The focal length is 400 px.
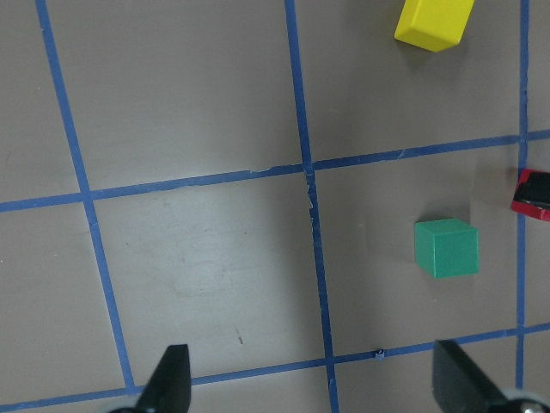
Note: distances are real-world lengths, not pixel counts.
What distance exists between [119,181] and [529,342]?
20.77 inches

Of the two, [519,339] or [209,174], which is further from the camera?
[519,339]

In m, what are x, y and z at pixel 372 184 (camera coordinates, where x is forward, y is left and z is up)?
(0.440, -0.104, 0.023)

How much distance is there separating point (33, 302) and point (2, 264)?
0.05 metres

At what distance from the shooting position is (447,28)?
362 millimetres

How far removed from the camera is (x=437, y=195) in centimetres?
44.7

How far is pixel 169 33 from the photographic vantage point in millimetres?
395

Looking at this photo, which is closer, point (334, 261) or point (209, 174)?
point (209, 174)

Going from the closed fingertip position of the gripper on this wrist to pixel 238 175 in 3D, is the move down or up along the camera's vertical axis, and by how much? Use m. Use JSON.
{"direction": "up", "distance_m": 0.092}

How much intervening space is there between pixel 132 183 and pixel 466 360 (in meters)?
0.37

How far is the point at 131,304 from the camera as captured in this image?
0.45 meters

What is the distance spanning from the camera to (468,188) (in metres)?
0.45

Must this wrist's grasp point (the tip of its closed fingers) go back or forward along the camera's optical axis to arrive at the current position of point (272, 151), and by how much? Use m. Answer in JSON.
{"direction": "forward", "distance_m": 0.266}

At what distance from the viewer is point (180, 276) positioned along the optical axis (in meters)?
0.45

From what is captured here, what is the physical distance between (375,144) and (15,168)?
0.38 metres

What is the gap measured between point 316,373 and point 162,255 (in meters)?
0.23

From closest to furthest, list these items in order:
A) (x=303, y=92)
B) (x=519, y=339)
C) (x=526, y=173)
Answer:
(x=303, y=92) → (x=526, y=173) → (x=519, y=339)

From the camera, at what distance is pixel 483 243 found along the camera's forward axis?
1.517 ft

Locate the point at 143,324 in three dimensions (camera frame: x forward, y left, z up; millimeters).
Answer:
(460, 156, -138)

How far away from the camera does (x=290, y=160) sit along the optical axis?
1.407 feet

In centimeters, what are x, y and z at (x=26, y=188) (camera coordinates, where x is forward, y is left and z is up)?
(41.9, 26.7, 1.9)

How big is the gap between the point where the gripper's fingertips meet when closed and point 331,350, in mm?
345

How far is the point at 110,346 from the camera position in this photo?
0.46 metres

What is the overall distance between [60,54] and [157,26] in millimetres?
100

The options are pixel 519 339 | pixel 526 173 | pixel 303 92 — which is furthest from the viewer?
pixel 519 339

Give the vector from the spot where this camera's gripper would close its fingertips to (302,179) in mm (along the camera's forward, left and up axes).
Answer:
(274, -14, 87)
